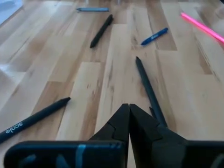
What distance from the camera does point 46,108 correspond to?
0.196 m

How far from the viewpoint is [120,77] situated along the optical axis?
0.792 ft

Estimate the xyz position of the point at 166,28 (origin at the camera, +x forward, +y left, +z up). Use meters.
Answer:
(0.331, -0.121, 0.123)

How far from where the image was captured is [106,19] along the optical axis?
363 millimetres

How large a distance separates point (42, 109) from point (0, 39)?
0.788 feet

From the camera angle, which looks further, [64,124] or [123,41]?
[123,41]

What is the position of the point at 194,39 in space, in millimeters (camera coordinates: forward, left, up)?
(309, -173, 94)

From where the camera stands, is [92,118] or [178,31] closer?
[92,118]

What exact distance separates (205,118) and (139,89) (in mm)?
92

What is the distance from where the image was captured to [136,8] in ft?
1.387

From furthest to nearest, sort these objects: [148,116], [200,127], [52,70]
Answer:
[52,70] → [200,127] → [148,116]

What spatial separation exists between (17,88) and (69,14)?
26.6 centimetres

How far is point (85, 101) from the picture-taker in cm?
21.2

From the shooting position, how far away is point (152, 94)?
0.206 m

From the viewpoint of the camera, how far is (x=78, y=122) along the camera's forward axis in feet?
0.624

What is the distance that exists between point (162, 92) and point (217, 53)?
0.499 feet

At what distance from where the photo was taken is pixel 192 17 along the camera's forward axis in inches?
14.90
